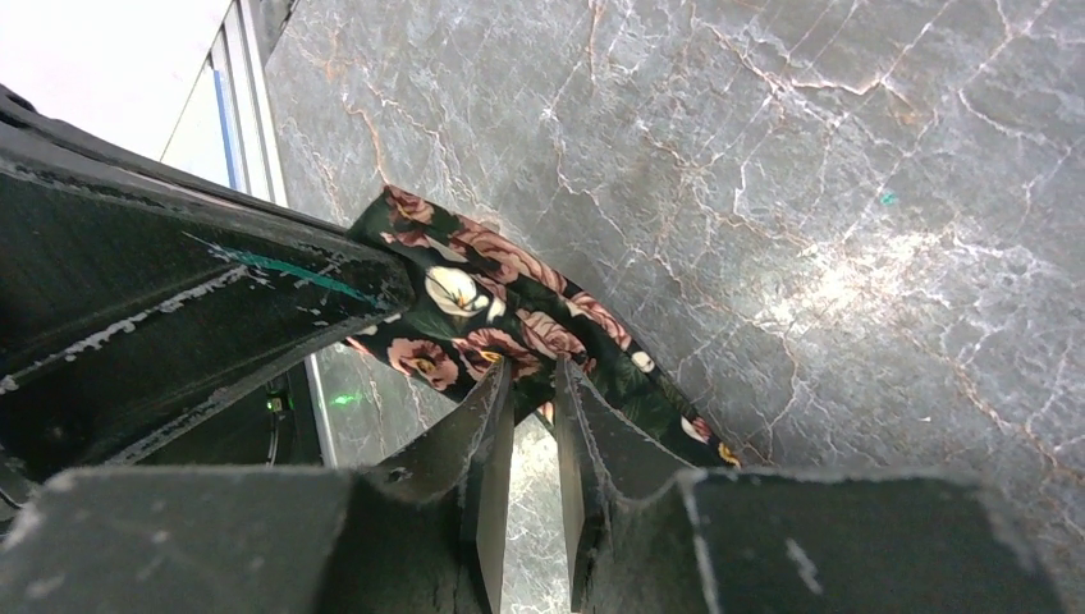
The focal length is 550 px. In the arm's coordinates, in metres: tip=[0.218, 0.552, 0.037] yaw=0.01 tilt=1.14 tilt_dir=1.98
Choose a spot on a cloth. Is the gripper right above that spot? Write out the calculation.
Cloth: pixel (499, 307)
Spot straight below the gripper: (533, 370)
Error right in the image: about 0.003 m
Error up in the image: about 0.015 m
Image right, in the arm's axes = (cos(yaw), sin(yaw)) = (cos(0.01), sin(0.01)) = (1.000, 0.010)
Image up, in the arm's axes = (-sin(yaw), cos(yaw)) = (-0.010, 1.000)
Move = error right * image right + error up * image up = 0.003 * (1.000, 0.010) + 0.015 * (-0.010, 1.000) = (0.003, 0.015) m
New position = tip + move = (0.218, 0.552) + (0.003, 0.015) = (0.221, 0.567) m
Length of the move = sqrt(0.003^2 + 0.015^2) = 0.015 m
Lined up (within 0.02 m)? 0.015 < 0.02, so yes
